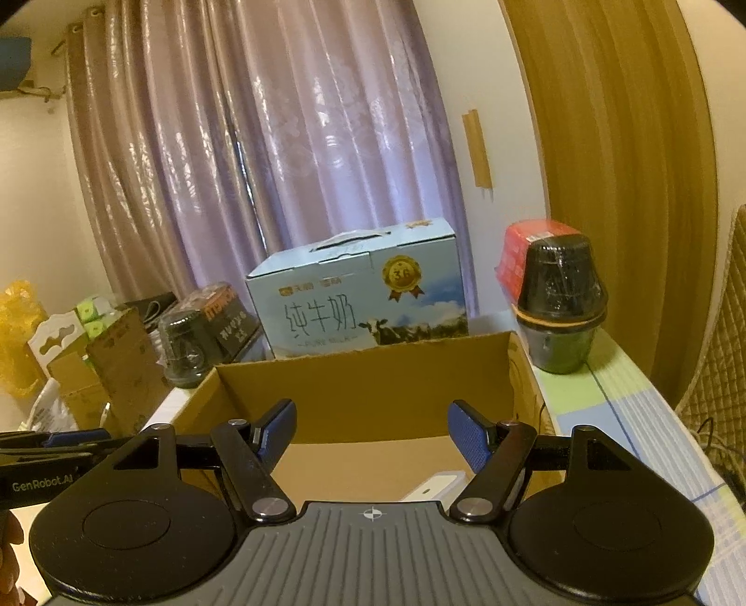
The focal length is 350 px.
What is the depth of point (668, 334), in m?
0.617
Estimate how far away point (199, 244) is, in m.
1.379
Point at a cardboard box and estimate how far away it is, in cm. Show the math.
Location: (350, 291)
Opposite edges: (254, 305), (460, 275)
Span in the image = √((460 − 254)² + (305 − 275)²) = 208 px
Physical span ≈ 27.3 cm
Depth = focal length × physical span / span in the image = 350 × 27.3 / 208 = 45.9 cm
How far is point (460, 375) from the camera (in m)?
0.332
